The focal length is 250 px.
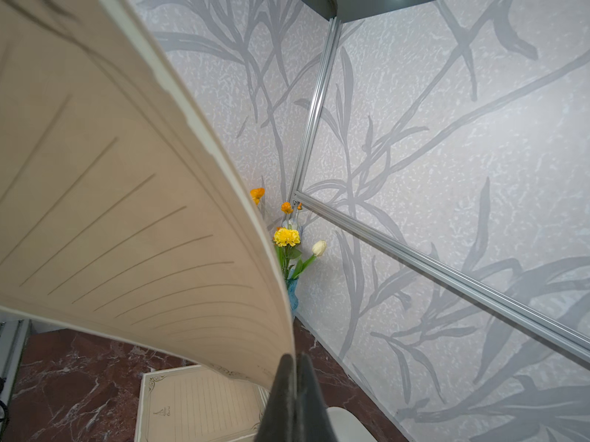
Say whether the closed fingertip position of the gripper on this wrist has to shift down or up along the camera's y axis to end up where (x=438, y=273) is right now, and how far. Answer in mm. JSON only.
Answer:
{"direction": "down", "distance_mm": 62}

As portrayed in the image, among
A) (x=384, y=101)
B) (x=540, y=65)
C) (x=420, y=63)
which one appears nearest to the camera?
(x=540, y=65)

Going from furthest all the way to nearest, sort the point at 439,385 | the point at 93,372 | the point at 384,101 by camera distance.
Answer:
the point at 384,101
the point at 439,385
the point at 93,372

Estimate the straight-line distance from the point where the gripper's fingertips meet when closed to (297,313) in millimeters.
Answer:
880

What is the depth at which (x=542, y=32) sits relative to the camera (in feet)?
1.51

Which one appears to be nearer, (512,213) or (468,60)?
(512,213)

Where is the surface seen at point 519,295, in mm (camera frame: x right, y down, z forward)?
(436, 135, 485)

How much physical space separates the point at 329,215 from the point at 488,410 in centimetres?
57.3

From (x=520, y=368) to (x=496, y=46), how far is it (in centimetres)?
59.8

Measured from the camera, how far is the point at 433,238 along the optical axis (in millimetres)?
599

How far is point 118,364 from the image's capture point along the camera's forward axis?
1.883ft

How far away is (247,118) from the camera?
76.8 cm

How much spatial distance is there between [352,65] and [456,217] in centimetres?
52.8

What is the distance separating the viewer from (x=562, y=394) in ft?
1.44

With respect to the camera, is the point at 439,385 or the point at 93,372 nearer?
the point at 93,372

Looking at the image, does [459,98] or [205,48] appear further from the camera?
[205,48]

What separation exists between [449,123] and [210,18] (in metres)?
0.63

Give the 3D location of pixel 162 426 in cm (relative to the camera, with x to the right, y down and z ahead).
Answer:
(-25.8, 37.5, 48.1)

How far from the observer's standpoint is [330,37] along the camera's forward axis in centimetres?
81.4

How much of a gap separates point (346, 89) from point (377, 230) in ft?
1.41

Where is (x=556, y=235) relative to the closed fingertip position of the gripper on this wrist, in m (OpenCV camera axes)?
(0.469, -0.027, 0.353)

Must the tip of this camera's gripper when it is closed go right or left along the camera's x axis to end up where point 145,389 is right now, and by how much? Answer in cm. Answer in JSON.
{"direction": "left", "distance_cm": 32.3}

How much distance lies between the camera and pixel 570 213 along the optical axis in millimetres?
435

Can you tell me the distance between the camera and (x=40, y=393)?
18.85 inches

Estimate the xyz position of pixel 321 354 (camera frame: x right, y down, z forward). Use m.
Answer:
(0.083, 0.388, 0.769)

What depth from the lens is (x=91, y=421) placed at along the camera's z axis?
461 mm

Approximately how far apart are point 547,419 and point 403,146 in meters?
0.58
